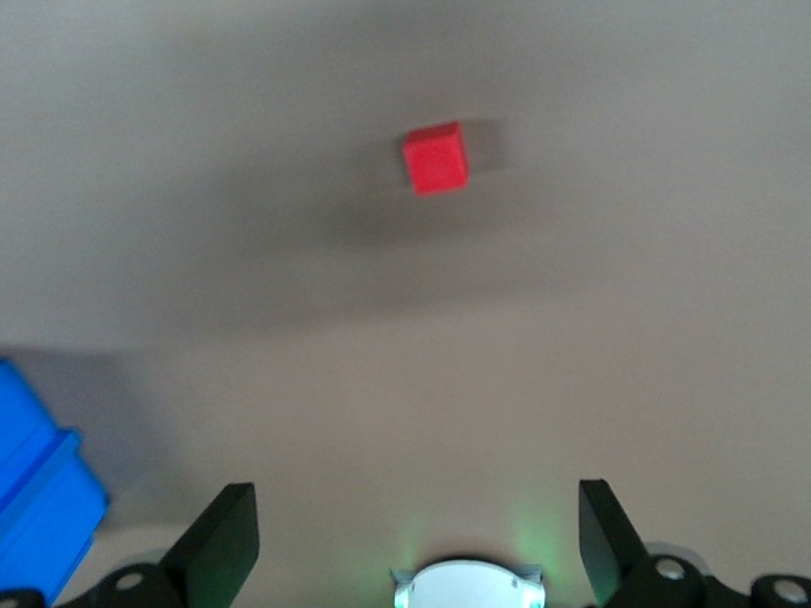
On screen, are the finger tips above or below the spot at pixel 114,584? above
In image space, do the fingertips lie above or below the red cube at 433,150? below
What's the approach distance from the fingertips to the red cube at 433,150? 21.5 centimetres
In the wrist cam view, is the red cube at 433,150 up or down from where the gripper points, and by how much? up 12.9 centimetres
